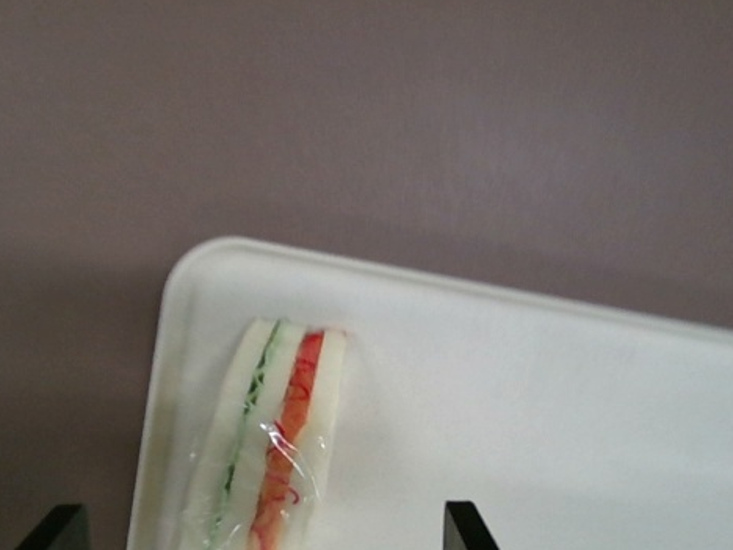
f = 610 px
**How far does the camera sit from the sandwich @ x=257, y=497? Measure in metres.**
0.241 m

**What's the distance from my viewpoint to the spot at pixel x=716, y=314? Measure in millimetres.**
313 mm

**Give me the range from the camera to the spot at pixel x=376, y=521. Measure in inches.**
12.2 in

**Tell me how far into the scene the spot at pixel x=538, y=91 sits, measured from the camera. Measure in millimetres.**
302 mm

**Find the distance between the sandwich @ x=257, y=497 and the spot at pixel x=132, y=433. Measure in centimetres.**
9.9 cm

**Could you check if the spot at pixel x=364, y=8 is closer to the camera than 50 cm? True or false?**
true

